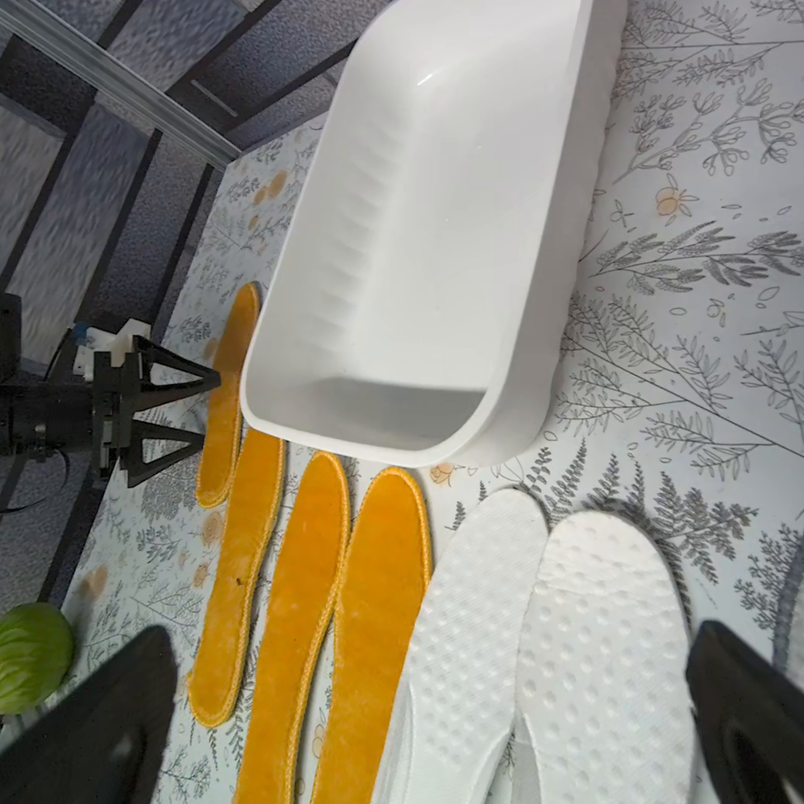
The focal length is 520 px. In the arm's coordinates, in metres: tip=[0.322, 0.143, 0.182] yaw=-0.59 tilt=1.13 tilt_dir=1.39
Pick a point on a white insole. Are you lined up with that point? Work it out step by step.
White insole: pixel (453, 706)
Where the gripper would land if lowered straight down: (701, 667)
Error right in the image ≈ -0.121 m
Error up in the image ≈ -0.016 m
Image right, in the arm's axes = (cos(yaw), sin(yaw)) = (cos(-0.59), sin(-0.59)) = (0.831, -0.556)
Image up, in the arm's axes = (-sin(yaw), cos(yaw)) = (0.556, 0.831)
Move = error right × image right + error up × image up = -0.121 × (0.831, -0.556) + (-0.016) × (0.556, 0.831) = (-0.109, 0.054) m
Target = tip + move = (0.322, 0.143) + (-0.109, 0.054) = (0.213, 0.197) m
Length of the move = √((-0.109)² + 0.054²) = 0.122 m
Lined up (within 0.02 m)? 0.122 ≥ 0.02, so no
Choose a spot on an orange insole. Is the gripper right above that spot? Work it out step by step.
Orange insole: pixel (386, 570)
Where the gripper would land if lowered straight down: (701, 667)
Error right in the image ≈ -0.172 m
Error up in the image ≈ 0.048 m
Image right, in the arm's axes = (cos(yaw), sin(yaw)) = (cos(-0.59), sin(-0.59)) = (0.831, -0.556)
Image up, in the arm's axes = (-sin(yaw), cos(yaw)) = (0.556, 0.831)
Move = error right × image right + error up × image up = -0.172 × (0.831, -0.556) + 0.048 × (0.556, 0.831) = (-0.116, 0.136) m
Target = tip + move = (0.322, 0.143) + (-0.116, 0.136) = (0.206, 0.279) m
Length of the move = √((-0.116)² + 0.136²) = 0.179 m
Lined up (within 0.02 m)? 0.179 ≥ 0.02, so no
